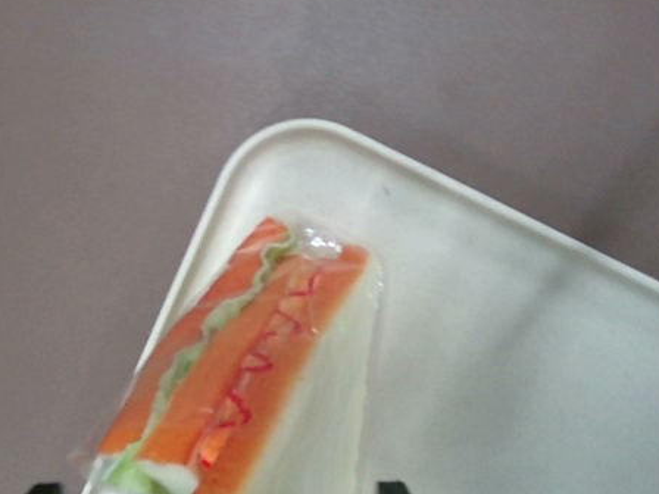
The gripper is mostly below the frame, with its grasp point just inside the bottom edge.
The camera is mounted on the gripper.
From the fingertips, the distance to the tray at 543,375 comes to 13 centimetres.
